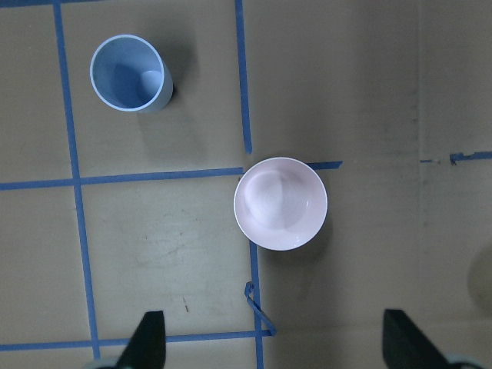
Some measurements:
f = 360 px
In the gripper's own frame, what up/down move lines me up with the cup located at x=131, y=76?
6.6in up.

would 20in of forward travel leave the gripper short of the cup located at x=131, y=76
No.

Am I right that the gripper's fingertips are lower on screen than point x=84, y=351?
No.

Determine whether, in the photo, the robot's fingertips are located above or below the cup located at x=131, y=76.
Below.

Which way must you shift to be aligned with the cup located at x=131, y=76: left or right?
Left.

